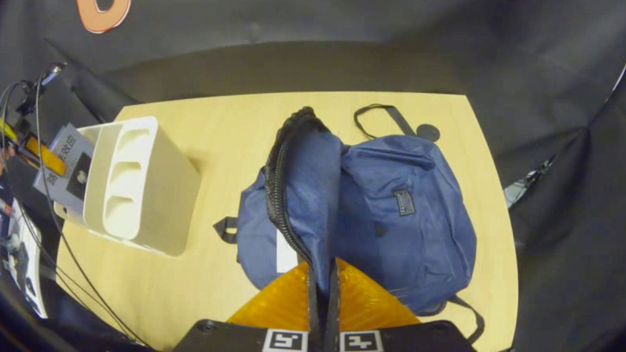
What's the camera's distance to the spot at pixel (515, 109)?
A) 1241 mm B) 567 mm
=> B) 567 mm
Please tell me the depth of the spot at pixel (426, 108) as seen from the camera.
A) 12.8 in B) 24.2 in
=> B) 24.2 in
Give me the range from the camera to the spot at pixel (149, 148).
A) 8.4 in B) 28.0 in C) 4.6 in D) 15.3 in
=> D) 15.3 in
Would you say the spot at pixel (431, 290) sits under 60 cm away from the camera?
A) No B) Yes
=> B) Yes
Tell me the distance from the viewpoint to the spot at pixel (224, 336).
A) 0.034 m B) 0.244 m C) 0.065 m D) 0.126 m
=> C) 0.065 m
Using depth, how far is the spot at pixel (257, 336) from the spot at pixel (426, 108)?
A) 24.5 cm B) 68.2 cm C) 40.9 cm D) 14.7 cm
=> B) 68.2 cm
